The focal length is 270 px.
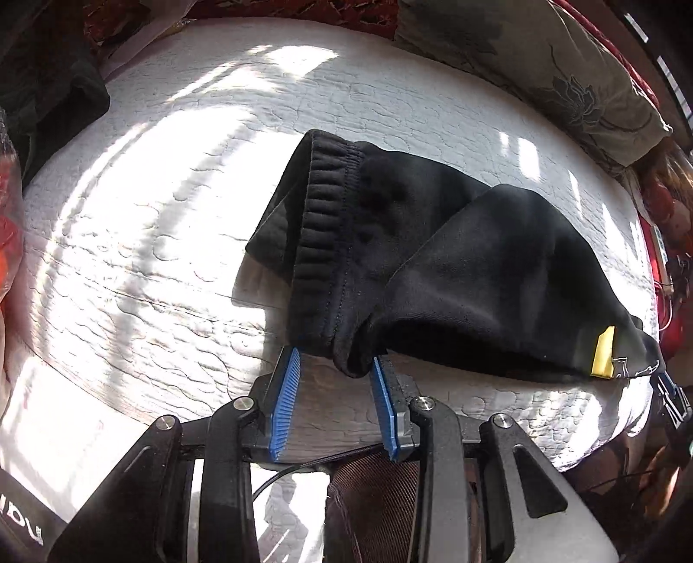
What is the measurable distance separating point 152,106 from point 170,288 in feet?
0.747

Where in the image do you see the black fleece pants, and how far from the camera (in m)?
[433,260], 0.146 m

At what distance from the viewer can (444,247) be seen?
0.493 ft

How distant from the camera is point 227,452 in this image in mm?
55

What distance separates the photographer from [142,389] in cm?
13.7

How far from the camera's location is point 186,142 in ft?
0.572

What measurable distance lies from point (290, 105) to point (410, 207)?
0.499ft

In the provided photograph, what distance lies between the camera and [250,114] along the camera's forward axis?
0.192m

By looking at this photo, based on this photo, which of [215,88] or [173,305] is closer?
[173,305]

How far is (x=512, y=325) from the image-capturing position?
0.496 ft

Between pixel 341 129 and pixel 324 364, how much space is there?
0.186 metres

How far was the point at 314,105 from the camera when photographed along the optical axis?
0.682 ft

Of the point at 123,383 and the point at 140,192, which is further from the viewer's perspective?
the point at 140,192

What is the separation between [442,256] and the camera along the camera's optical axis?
0.148 metres

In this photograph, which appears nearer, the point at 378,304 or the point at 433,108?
the point at 378,304

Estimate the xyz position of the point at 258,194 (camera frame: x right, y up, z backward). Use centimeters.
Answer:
(-5.2, 6.2, -17.2)

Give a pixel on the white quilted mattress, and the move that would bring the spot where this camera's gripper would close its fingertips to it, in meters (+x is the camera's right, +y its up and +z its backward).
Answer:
[152, 217], offset (-0.132, 0.083, -0.028)

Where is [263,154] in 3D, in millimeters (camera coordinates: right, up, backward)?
(-53, 97, -180)

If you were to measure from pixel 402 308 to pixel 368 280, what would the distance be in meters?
0.023
